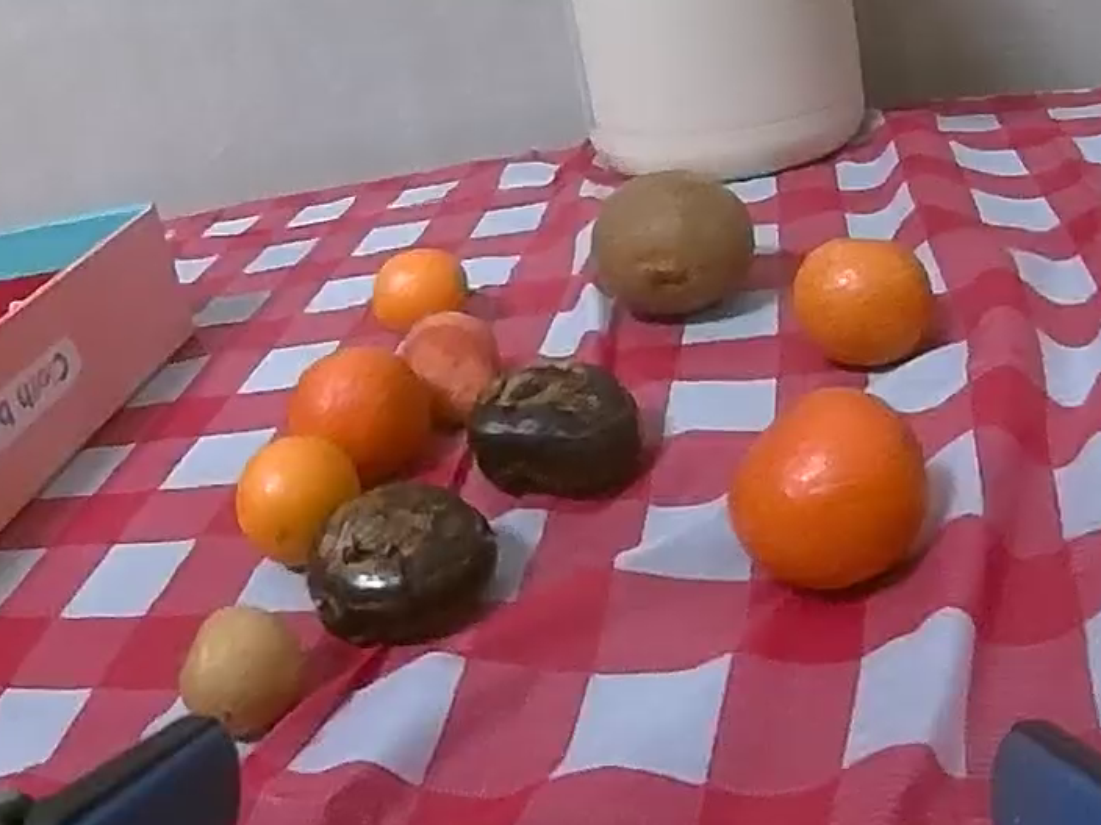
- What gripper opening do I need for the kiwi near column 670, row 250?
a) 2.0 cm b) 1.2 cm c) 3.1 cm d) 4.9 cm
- d
